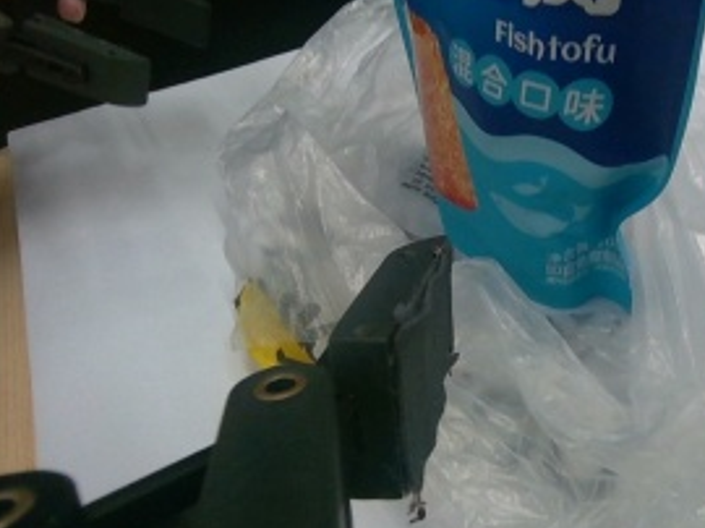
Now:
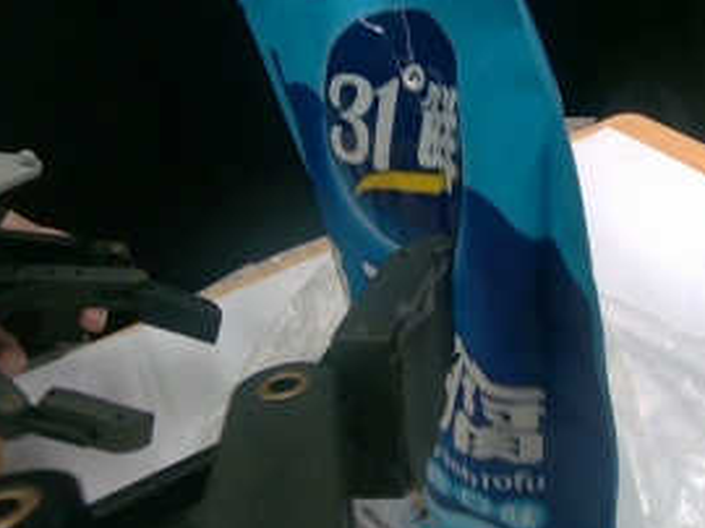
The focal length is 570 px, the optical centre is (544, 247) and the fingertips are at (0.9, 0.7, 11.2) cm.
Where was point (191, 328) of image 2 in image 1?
[180, 28]
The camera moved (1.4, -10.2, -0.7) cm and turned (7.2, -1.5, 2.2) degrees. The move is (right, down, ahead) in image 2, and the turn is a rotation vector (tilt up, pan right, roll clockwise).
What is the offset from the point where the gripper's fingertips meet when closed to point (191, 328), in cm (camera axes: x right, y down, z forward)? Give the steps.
Same point in image 1: (180, 28)
Lens distortion: small
Corrected for the turn = (180, 28) rotated by (-7.2, 1.5, -2.2) degrees = (207, 122)
Disparity in y = 122 - 328 = -206 px
Pixels from centre = 122 - 247 = -125 px
Depth = (focal length * move down - pixels from centre * move ahead) / disparity = (570 * (-10.2) - (-125) * (-0.7)) / (-206) = (-5814 - 87.5) / (-206) = -5901.5 / (-206) = 28.6 cm
Right of the camera: about -17.9 cm
Down from the camera: about 4.1 cm
Offset = (right, down, depth) - fingertips = (-17.9, 4.1, 28.6) - (0.9, 0.7, 11.2) = (-18.8, 3.4, 17.4) cm
Between the fingers? no
